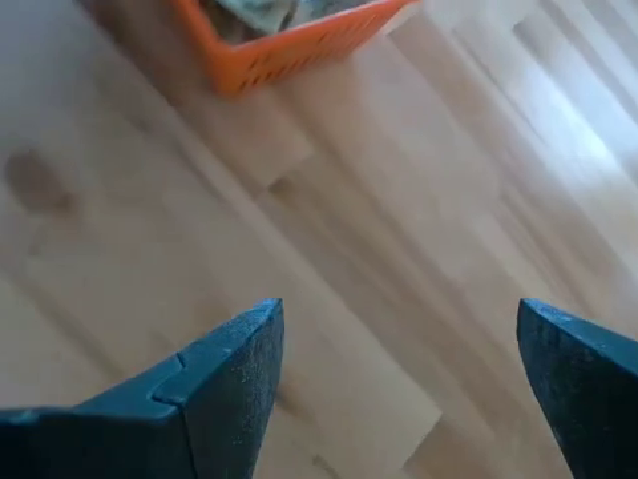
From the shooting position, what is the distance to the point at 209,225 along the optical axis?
0.21 m

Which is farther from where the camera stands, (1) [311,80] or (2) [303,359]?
(1) [311,80]

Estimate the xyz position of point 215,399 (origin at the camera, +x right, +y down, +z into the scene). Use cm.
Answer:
(-1.6, 2.5, 7.0)

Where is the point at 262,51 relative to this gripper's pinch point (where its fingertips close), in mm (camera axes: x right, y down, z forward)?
(-44, -94, 67)

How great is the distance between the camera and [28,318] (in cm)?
18.0

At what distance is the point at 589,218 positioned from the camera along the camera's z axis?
27.1cm

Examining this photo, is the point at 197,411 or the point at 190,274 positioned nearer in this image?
the point at 197,411

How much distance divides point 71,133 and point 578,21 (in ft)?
1.16

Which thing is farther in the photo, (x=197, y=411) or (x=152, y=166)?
(x=152, y=166)

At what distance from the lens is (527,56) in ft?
0.95

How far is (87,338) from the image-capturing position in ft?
0.60

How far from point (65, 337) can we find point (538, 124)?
29.1 centimetres

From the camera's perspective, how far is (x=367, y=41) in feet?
0.83

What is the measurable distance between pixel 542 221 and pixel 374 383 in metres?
0.15

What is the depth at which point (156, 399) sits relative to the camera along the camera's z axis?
0.06 meters

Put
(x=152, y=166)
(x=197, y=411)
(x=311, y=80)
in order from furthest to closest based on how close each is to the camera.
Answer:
1. (x=311, y=80)
2. (x=152, y=166)
3. (x=197, y=411)

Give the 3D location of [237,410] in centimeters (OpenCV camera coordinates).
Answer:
(-1.4, 3.0, 7.8)

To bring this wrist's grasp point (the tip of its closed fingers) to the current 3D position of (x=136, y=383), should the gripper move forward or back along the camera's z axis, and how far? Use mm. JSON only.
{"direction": "back", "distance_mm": 39}

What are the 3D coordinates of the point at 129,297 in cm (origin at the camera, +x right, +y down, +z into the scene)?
(-7.9, 2.4, 19.1)

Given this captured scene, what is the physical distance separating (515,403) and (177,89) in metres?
0.24

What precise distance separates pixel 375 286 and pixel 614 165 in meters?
0.21

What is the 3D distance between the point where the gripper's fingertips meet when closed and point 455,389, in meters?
0.14

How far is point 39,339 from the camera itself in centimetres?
17.9

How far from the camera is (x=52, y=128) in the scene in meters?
0.20

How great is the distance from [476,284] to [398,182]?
0.07 metres

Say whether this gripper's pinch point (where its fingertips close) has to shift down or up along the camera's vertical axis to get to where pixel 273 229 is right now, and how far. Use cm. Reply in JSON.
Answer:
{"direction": "up", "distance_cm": 2.4}

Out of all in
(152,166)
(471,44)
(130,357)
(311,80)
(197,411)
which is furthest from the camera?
(471,44)
